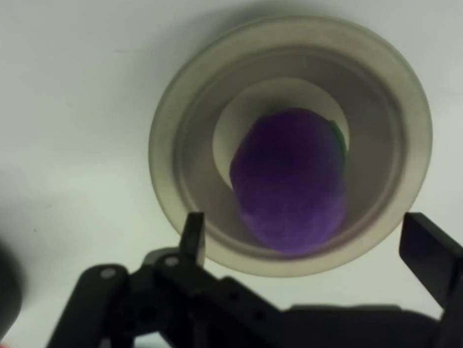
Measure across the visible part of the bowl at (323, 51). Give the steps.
Physical size ≈ 16.0 cm
Edge pixels: (149, 146), (431, 146)
Apparent size = 431 - 149 = 282 px
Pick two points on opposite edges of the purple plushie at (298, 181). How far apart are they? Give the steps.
Physical size ≈ 5.8 cm
Edge pixels: (232, 184), (343, 180)
Apparent size = sqrt((343 - 232)^2 + (184 - 180)^2) = 111 px
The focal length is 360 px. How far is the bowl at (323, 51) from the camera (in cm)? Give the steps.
Depth = focal length * physical size / apparent size = 360 * 16.0 / 282 = 20.4 cm
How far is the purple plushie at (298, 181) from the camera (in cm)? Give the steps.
Depth = focal length * physical size / apparent size = 360 * 5.8 / 111 = 18.8 cm
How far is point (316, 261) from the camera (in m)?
0.239
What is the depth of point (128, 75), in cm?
21.9
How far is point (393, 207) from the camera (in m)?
0.222
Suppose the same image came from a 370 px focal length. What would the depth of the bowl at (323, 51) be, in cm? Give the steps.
Depth = focal length * physical size / apparent size = 370 * 16.0 / 282 = 21.0 cm
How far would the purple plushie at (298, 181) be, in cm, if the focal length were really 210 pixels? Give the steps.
Depth = focal length * physical size / apparent size = 210 * 5.8 / 111 = 11.0 cm
